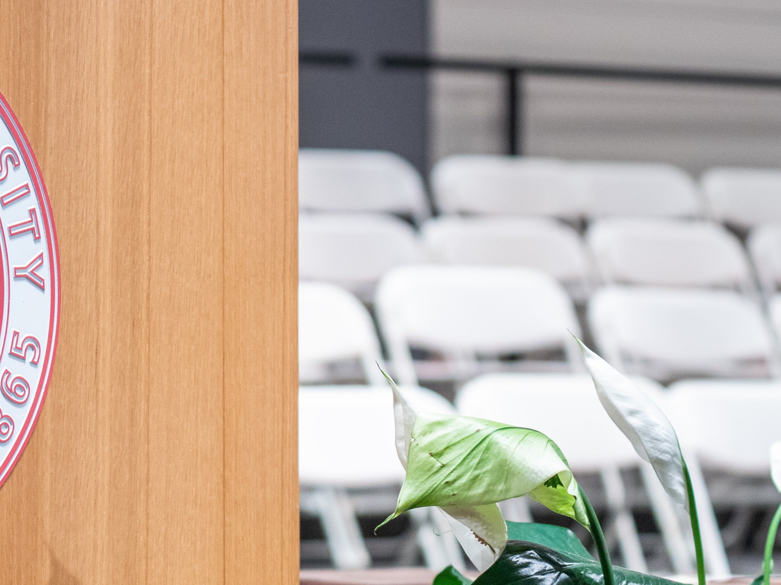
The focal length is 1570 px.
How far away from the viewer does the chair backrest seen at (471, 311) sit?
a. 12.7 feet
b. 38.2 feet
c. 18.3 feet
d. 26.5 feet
a
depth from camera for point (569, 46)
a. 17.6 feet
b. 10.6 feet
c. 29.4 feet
a
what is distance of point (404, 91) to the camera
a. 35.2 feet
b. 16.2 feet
b
